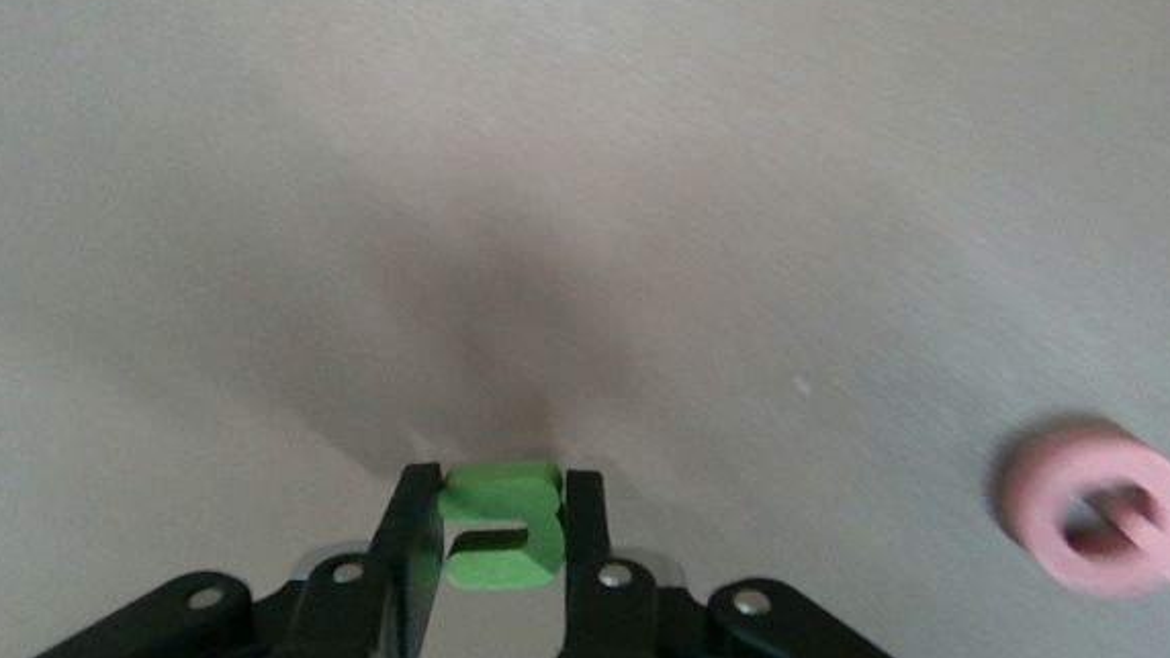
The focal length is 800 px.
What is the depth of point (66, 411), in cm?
18.1
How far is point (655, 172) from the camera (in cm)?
16.2
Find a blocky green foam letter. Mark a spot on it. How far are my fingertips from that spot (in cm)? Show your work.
Where the fingertips would meet: at (501, 543), depth ≈ 16.4 cm
Blocky green foam letter: at (498, 526), depth ≈ 16.3 cm
Ahead = object depth - fingertip depth = 16.3 - 16.4 = -0.1 cm
Right of the fingertips ≈ -0.1 cm
Down from the fingertips ≈ -0.4 cm
Straight-line distance = sqrt(ahead^2 + right^2 + down^2) = sqrt((-0.1)^2 + (-0.1)^2 + (-0.4)^2) = 0.4 cm
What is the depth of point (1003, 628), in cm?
17.4
